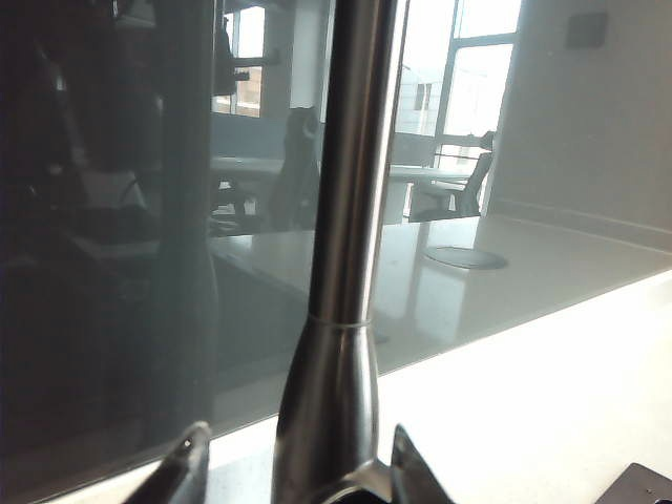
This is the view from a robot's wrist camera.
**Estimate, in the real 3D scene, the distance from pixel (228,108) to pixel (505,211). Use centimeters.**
Around 25.4 centimeters.

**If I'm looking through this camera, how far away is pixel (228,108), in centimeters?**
Around 20.8 centimeters.

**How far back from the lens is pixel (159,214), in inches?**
Around 7.9 inches.

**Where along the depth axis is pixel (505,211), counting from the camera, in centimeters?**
Around 38.4 centimeters.

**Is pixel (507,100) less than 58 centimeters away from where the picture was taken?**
Yes.

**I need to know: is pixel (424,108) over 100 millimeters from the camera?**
Yes.

